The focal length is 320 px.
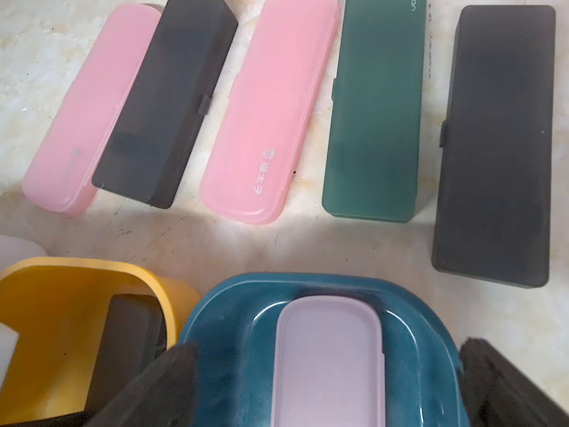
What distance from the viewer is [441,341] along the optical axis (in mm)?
163

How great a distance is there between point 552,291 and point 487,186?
0.08 metres

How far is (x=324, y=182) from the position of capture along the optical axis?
0.25 m

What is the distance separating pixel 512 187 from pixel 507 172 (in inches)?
0.42

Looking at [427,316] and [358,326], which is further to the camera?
[358,326]

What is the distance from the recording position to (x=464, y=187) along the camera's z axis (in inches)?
8.35

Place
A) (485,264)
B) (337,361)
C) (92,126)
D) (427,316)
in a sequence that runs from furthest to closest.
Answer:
1. (92,126)
2. (337,361)
3. (485,264)
4. (427,316)

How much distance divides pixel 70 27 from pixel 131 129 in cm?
22.0

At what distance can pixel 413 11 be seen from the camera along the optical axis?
9.79 inches

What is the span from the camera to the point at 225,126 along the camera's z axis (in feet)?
0.97

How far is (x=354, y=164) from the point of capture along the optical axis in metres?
0.24

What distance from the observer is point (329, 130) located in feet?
0.84

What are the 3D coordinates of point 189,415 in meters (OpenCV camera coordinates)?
(-0.027, 0.055, 0.101)

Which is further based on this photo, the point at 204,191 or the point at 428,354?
the point at 204,191

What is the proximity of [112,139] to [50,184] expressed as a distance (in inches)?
3.29

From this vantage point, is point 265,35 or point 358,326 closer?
point 358,326

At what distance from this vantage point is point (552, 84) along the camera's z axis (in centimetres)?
20.4

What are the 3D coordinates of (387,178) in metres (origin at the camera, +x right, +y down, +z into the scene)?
(0.079, -0.025, 0.232)

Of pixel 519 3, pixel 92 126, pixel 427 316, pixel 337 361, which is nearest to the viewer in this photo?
pixel 427 316

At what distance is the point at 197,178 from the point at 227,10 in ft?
0.54

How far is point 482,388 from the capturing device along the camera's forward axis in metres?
0.09

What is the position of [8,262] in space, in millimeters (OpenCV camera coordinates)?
(-224, 36, 294)

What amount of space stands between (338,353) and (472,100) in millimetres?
201
